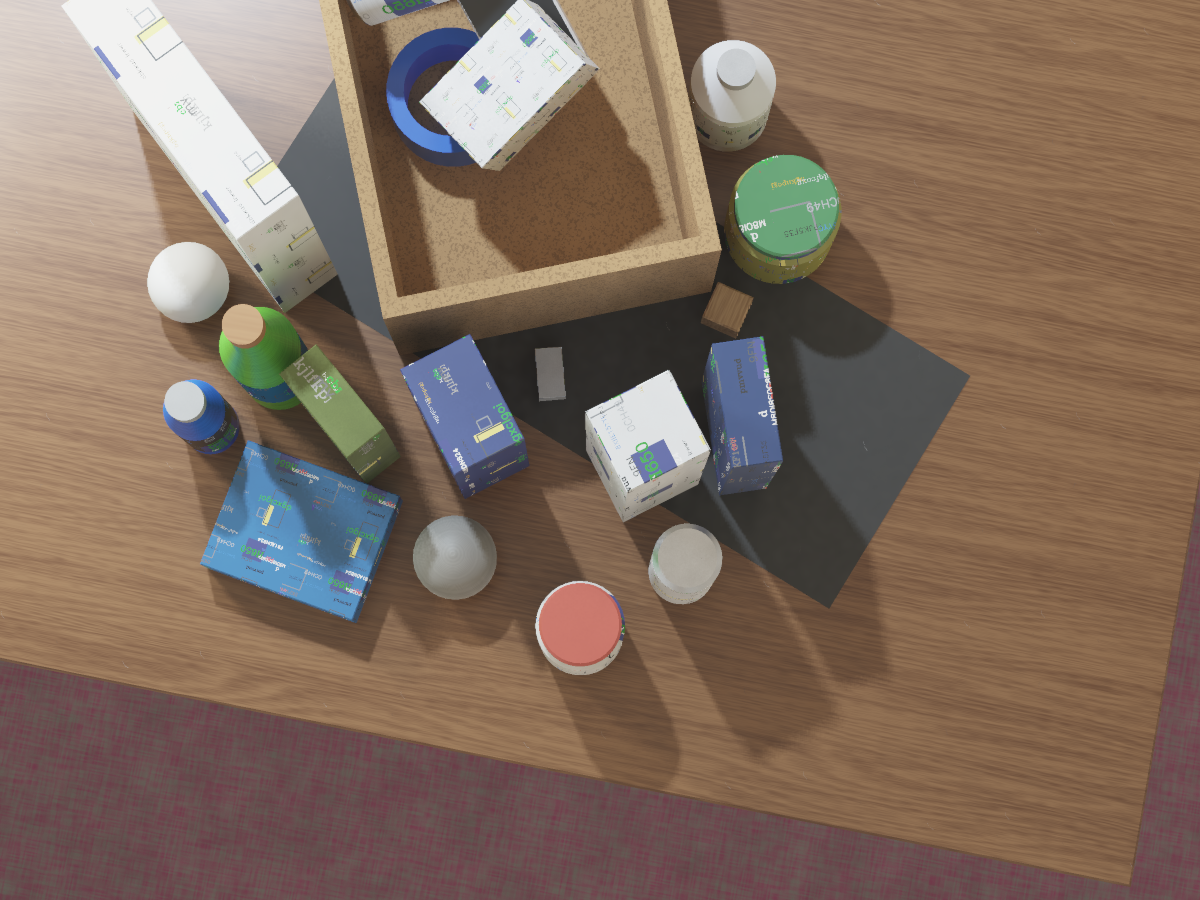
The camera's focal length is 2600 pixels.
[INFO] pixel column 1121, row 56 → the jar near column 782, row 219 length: 0.35 m.
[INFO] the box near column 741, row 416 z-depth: 1.93 m.
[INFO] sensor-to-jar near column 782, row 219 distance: 2.03 m.
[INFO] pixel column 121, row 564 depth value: 2.10 m.
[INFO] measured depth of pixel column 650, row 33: 2.03 m.
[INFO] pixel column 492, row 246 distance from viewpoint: 2.13 m.
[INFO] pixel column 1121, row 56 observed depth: 2.15 m.
